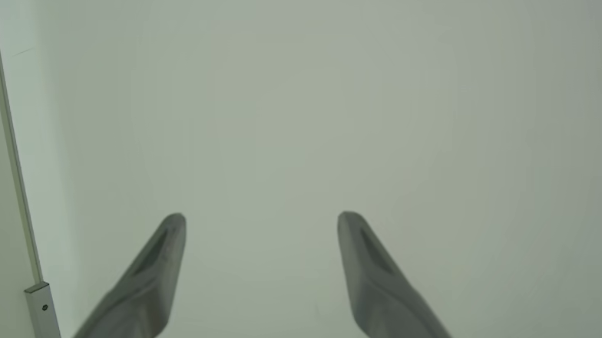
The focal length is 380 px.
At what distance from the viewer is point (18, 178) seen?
25.83 inches

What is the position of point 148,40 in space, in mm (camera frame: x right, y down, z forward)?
(-257, -218, 635)

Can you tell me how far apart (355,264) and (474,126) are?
1.512 feet

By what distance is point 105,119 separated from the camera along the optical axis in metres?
0.67

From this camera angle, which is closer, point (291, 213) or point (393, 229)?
point (393, 229)

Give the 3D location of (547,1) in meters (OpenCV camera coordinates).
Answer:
(0.277, -0.189, 0.473)

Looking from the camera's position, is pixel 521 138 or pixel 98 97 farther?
pixel 98 97

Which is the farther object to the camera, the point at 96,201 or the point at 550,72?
the point at 96,201

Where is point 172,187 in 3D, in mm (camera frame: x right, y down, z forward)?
(-227, 32, 647)

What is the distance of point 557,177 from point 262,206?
1.267ft

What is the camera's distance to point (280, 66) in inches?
22.52

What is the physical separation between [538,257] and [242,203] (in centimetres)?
41.1

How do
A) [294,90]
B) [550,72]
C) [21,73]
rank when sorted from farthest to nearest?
[21,73]
[294,90]
[550,72]

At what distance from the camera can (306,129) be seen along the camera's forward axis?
56.8cm

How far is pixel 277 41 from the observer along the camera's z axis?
57.1 cm

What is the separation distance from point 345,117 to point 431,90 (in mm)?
112

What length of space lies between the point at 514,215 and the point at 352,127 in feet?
0.76

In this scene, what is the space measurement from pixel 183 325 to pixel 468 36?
25.36 inches

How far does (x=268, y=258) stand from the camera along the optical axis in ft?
1.97

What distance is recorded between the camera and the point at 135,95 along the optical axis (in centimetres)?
65.1

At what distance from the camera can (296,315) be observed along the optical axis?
0.59 metres

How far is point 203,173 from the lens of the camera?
0.63 m

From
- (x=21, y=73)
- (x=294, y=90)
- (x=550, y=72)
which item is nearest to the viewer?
(x=550, y=72)
